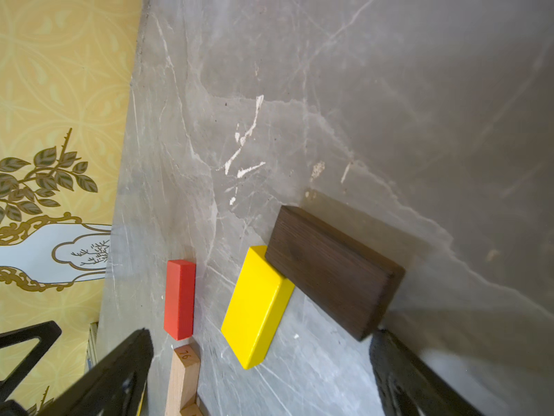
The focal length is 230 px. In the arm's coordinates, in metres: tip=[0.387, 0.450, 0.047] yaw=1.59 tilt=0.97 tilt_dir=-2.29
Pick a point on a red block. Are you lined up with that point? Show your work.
Red block: at (181, 269)
Going straight down, the gripper lands at: (307, 323)
Gap right in the picture ≈ -0.114 m
Gap up in the picture ≈ 0.016 m
Picture right, in the arm's axes = (cos(yaw), sin(yaw)) = (cos(1.59), sin(1.59)) = (-0.019, 1.000)
Picture up, in the arm's axes = (-sin(yaw), cos(yaw)) = (-1.000, -0.019)
Move = gap right × picture right + gap up × picture up = -0.114 × (-0.019, 1.000) + 0.016 × (-1.000, -0.019) = (-0.014, -0.114) m
Target = tip + move = (0.387, 0.450) + (-0.014, -0.114) = (0.373, 0.336) m
Distance to move = √((-0.014)² + (-0.114)²) = 0.115 m
Lined up (within 0.02 m)? 0.115 ≥ 0.02, so no
